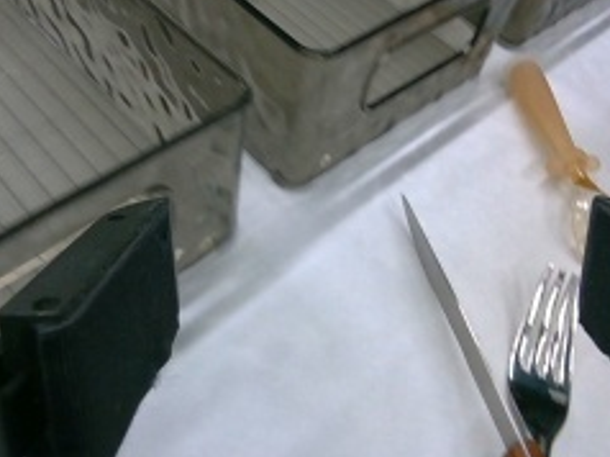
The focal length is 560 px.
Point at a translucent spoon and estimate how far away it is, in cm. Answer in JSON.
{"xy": [572, 163], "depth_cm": 26.7}
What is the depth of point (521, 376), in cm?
20.8
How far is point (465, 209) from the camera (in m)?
0.255
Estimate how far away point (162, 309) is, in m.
0.093
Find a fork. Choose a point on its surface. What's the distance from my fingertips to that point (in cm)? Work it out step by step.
Where the fingertips would meet: at (386, 222), depth ≈ 11.2 cm
Fork: at (542, 353), depth ≈ 21.6 cm
Ahead = object depth - fingertip depth = 21.6 - 11.2 = 10.4 cm
Right of the fingertips ≈ 7.1 cm
Down from the fingertips ≈ 5.7 cm
Total distance = √(ahead² + right² + down²) = √(10.4² + 7.1² + 5.7²) = 13.8 cm
